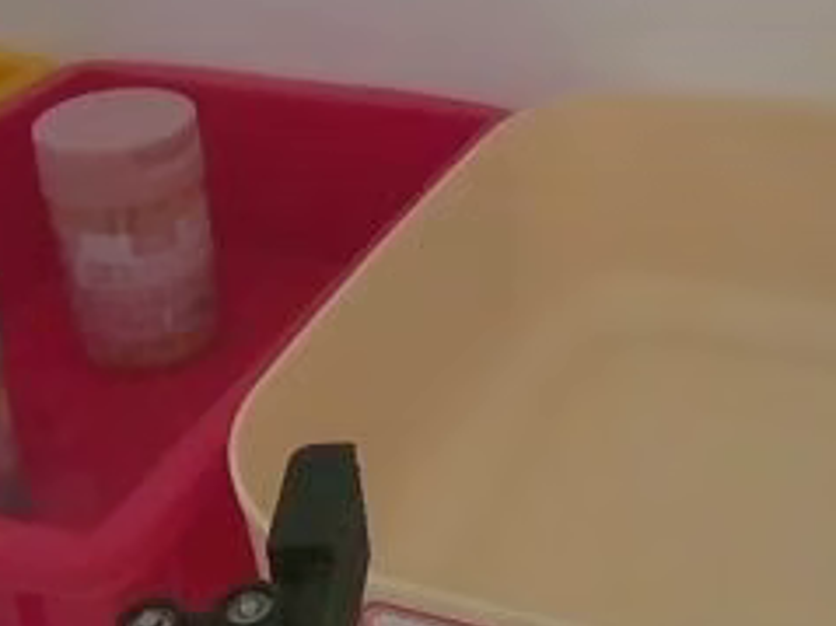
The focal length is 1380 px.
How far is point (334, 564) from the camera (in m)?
0.153
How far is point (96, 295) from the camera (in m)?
0.432
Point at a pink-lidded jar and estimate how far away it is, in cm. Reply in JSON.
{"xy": [120, 148], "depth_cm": 41.3}
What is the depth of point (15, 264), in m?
0.478
